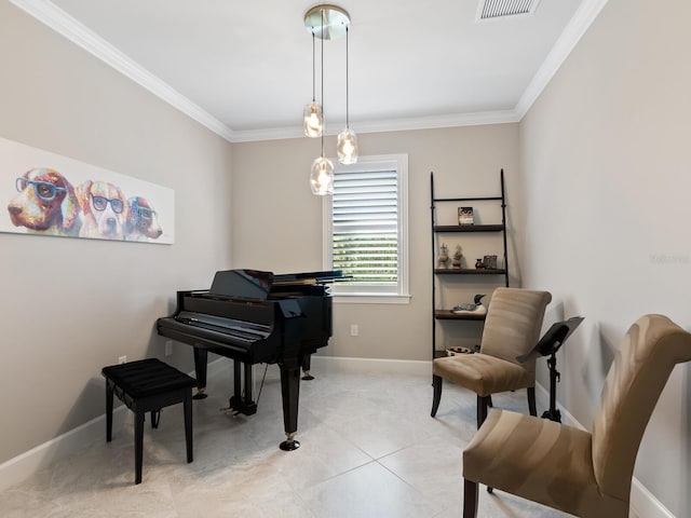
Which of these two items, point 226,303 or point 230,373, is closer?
point 226,303

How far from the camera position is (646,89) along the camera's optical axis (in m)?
1.63

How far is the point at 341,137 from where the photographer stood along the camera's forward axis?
7.05ft

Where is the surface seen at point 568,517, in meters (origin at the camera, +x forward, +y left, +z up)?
(1.71, -1.04, -1.21)

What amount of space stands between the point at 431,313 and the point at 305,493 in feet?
7.53

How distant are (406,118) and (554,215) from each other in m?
1.80

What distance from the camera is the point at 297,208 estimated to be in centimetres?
412

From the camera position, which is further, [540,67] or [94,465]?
[540,67]

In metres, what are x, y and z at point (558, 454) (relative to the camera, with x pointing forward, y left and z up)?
(1.38, -0.80, -0.74)

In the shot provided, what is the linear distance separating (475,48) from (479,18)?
33 centimetres

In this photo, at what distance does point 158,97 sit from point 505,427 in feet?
11.2

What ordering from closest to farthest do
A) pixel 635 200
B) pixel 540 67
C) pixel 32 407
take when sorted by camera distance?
pixel 635 200, pixel 32 407, pixel 540 67

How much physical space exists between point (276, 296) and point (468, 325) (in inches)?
82.7

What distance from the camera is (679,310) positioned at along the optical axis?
1.45 meters

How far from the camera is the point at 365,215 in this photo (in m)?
4.01

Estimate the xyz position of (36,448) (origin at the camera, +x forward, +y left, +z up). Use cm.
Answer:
(211, 178, -109)

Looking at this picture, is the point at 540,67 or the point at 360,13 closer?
the point at 360,13

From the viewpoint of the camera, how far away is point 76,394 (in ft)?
7.74

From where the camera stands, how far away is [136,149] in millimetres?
2838

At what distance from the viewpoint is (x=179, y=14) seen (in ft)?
7.25

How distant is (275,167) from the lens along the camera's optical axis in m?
4.17

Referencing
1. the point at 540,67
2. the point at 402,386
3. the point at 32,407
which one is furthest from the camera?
the point at 402,386

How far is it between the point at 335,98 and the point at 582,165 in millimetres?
2093
